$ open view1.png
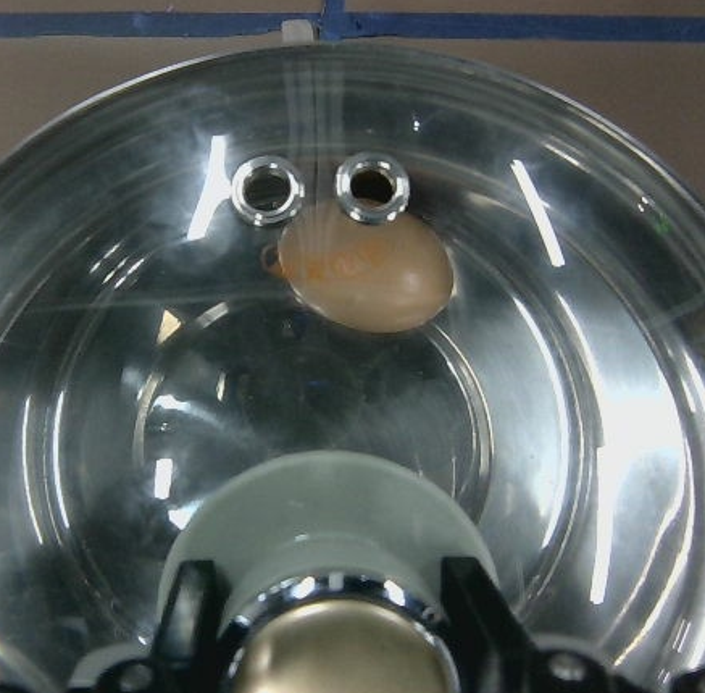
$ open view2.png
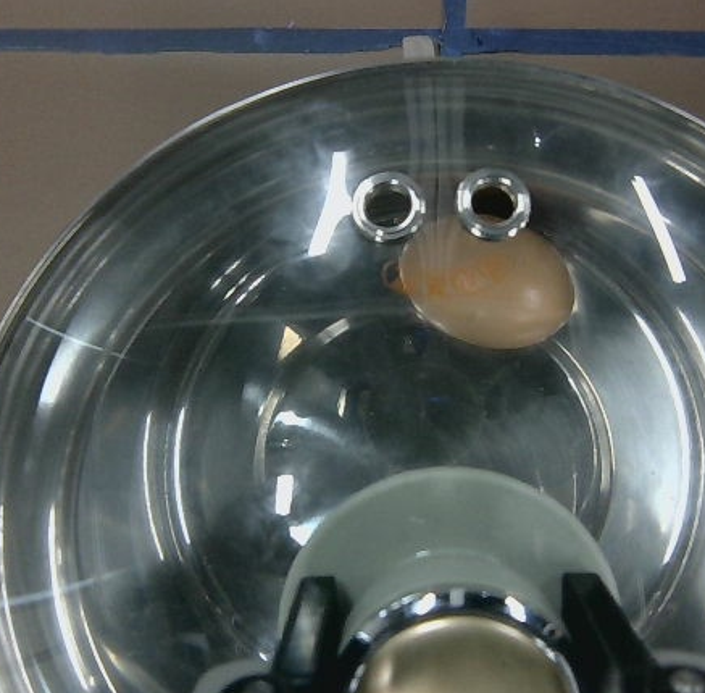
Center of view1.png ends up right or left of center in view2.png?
right
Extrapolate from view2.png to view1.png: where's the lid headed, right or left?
left
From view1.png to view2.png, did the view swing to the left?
yes
